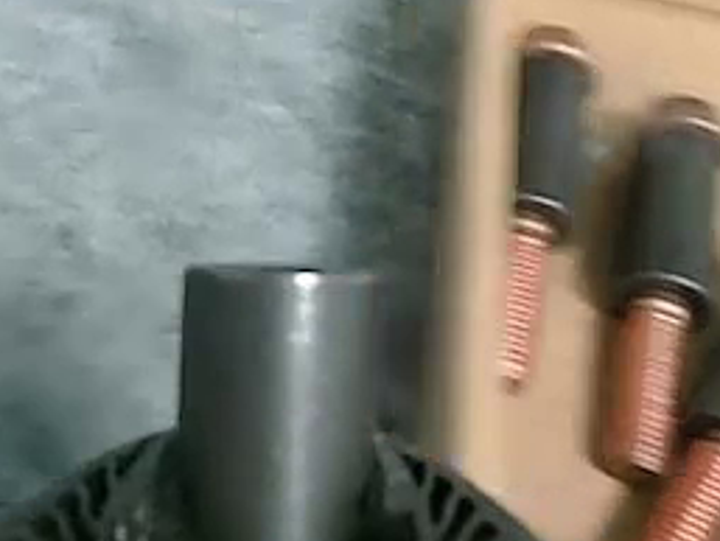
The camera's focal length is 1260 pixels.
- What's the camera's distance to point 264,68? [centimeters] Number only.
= 24.2
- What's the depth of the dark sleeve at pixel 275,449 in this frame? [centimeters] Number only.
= 11.4
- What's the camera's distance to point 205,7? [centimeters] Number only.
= 24.9
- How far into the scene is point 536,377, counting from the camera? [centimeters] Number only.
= 21.3
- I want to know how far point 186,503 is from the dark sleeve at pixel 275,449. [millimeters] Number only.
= 11
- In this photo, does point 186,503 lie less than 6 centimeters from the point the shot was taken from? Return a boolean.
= false
